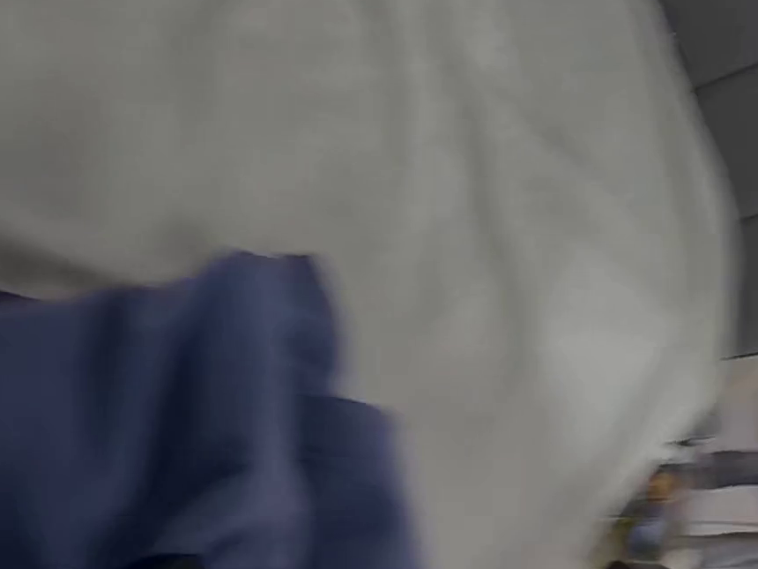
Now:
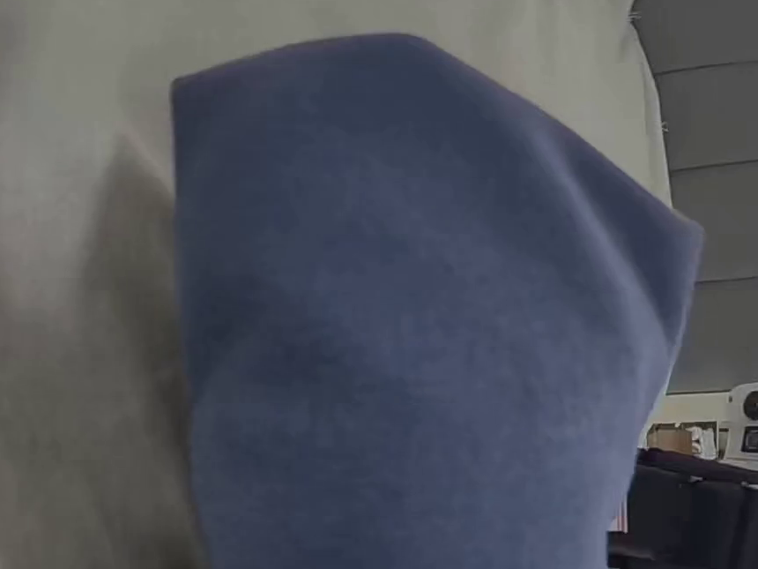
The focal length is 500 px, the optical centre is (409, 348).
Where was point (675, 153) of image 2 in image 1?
[695, 67]
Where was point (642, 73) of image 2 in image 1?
out of view
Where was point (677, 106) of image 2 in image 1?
[681, 11]
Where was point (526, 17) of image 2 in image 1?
out of view
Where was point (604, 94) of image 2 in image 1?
[539, 18]
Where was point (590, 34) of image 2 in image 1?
out of view
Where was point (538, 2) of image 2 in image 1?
out of view
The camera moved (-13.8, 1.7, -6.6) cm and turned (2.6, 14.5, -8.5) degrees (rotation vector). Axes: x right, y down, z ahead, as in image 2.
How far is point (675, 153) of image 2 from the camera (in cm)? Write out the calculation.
In image 1: (695, 67)
Lens distortion: too large to triangulate
Depth ≈ 62.8 cm
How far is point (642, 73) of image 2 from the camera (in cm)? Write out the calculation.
In image 1: out of view, so can't triangulate
Depth ≈ 58.2 cm
